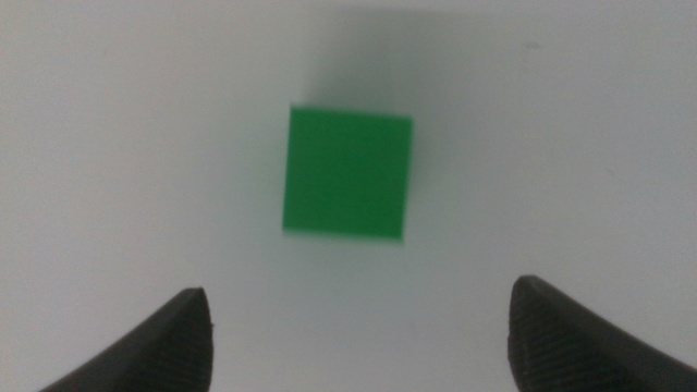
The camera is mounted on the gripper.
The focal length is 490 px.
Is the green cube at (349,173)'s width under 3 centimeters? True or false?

false

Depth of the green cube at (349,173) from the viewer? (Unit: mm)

192 millimeters

